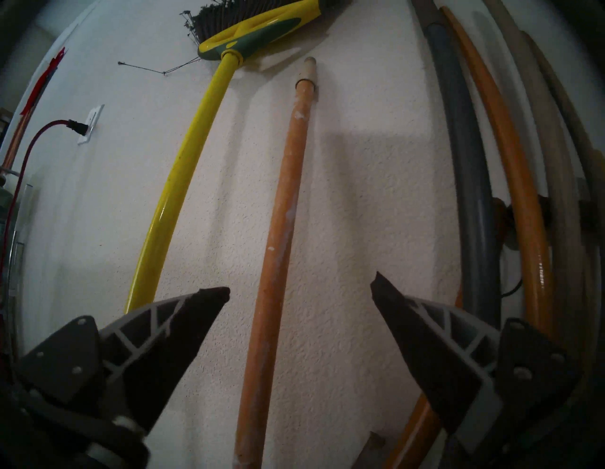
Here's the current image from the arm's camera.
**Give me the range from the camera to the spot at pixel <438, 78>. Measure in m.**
0.228

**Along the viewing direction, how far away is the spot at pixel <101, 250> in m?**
0.387

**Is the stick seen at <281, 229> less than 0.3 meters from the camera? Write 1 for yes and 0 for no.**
1

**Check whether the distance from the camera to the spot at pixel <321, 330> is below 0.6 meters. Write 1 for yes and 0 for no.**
1

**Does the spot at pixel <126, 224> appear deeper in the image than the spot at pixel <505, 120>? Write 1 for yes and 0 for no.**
1

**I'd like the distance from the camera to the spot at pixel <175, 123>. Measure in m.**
0.393

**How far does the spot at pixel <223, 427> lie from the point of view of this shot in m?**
0.262

